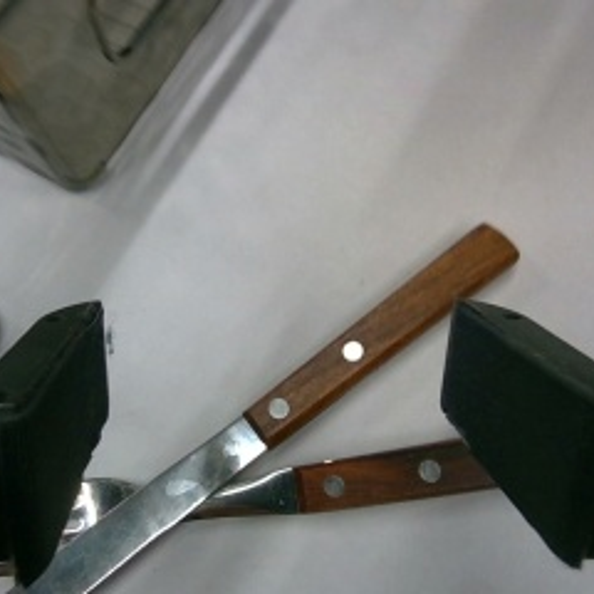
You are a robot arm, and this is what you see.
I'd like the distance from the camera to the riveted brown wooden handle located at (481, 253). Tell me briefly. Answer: 16.3 cm or so.
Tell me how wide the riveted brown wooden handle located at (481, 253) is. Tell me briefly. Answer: About 1.4 cm, judging by the image.
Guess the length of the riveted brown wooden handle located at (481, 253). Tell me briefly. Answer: My estimate is 9.5 cm.
